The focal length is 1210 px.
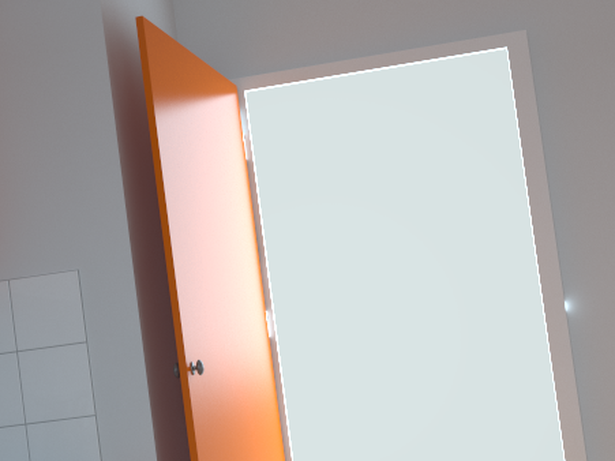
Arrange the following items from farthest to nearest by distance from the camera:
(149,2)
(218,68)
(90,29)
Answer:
1. (218,68)
2. (149,2)
3. (90,29)

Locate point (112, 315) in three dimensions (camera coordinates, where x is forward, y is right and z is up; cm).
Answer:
(304, -49, -22)

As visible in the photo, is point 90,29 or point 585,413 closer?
point 90,29

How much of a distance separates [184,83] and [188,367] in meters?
0.83

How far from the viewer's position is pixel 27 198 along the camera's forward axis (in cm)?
310

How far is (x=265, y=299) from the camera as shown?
12.8 ft

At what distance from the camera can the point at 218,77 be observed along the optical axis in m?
3.74

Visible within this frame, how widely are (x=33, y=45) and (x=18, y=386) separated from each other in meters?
0.88

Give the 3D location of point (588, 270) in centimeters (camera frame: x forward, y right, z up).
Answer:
(380, 88, -13)

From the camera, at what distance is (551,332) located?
3765mm

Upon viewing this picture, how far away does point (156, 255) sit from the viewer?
3303 mm

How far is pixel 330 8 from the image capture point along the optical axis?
3.99m

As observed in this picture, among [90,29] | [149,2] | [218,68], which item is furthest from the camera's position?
[218,68]

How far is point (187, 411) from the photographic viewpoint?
298cm

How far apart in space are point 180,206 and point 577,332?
139 cm

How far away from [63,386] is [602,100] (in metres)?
1.92

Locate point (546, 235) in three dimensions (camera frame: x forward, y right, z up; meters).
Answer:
(3.80, 0.74, -0.02)

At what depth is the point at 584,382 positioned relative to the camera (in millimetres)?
3767

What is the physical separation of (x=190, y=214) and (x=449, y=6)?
1.24 m

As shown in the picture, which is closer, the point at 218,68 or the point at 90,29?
the point at 90,29

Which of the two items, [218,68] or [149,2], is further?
[218,68]

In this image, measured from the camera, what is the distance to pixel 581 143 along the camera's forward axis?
3.84m

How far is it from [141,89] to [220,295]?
2.04 ft
